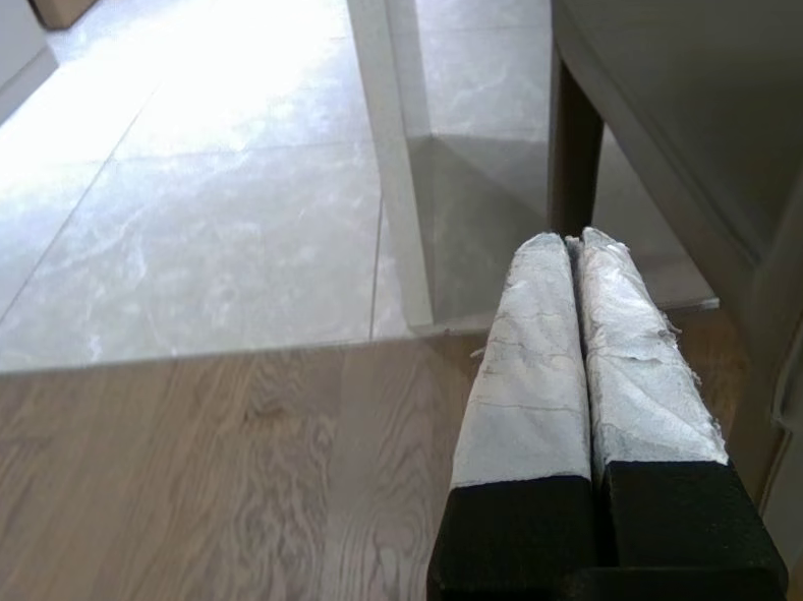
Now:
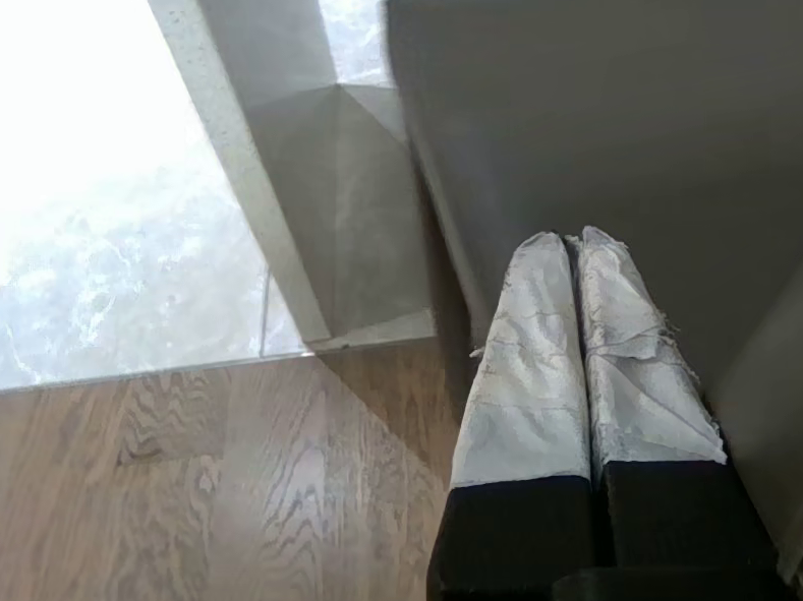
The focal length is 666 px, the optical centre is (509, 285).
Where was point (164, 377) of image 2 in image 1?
[285, 353]
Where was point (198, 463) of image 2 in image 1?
[317, 421]
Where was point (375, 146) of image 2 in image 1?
[466, 180]
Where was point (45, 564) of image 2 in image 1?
[179, 499]
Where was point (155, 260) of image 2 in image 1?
[277, 263]
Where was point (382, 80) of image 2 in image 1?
[469, 131]
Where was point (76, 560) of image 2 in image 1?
[208, 496]
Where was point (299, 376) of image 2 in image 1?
[405, 354]
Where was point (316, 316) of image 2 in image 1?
[424, 306]
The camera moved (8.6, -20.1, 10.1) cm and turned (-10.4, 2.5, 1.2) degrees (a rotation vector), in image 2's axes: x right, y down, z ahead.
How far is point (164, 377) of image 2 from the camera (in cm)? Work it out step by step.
Match in image 1: (285, 353)
Lens distortion: small
With the camera's turn undone = (285, 353) rotated by (10.4, -2.5, -1.2) degrees = (253, 237)
Parallax in y = 237 - 377 = -140 px
Pixels from centre = 237 - 285 = -48 px
Depth = (focal length * move down - pixels from centre * move ahead) / parallax = (666 * (-20.1) - (-48) * 10.1) / (-140) = (-13386.6 - (-484.8)) / (-140) = -12901.8 / (-140) = 92.2 cm
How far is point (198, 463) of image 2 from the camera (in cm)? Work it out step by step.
Match in image 1: (317, 421)
Lens distortion: small
With the camera's turn undone = (317, 421) rotated by (10.4, -2.5, -1.2) degrees = (291, 303)
Parallax in y = 303 - 463 = -160 px
Pixels from centre = 303 - 285 = 18 px
Depth = (focal length * move down - pixels from centre * move ahead) / parallax = (666 * (-20.1) - 18 * 10.1) / (-160) = (-13386.6 - 181.8) / (-160) = -13568.4 / (-160) = 84.8 cm
